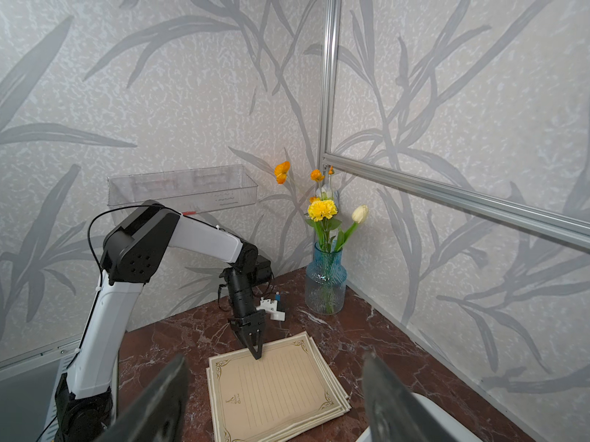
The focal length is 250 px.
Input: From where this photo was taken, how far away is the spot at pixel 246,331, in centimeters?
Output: 57.1 cm
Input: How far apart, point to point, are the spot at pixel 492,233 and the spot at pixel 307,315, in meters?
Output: 0.488 m
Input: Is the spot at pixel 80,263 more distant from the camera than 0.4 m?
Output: yes
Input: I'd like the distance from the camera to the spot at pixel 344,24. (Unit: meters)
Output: 0.712 m
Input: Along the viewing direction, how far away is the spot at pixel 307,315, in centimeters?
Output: 75.8 cm
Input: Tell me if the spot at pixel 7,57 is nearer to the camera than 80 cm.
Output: yes
